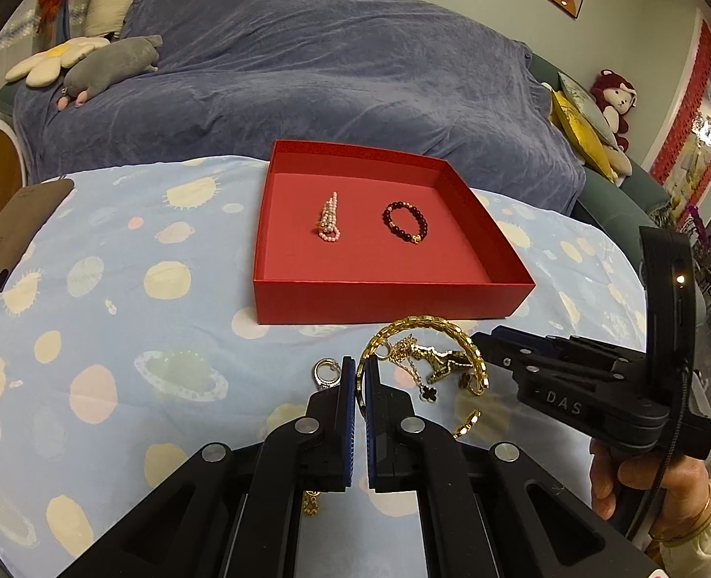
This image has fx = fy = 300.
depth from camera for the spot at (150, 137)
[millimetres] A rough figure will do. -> 622mm
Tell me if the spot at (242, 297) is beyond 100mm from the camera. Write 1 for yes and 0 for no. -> 1
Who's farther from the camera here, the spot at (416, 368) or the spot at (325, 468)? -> the spot at (416, 368)
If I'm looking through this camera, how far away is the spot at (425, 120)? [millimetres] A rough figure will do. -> 780mm
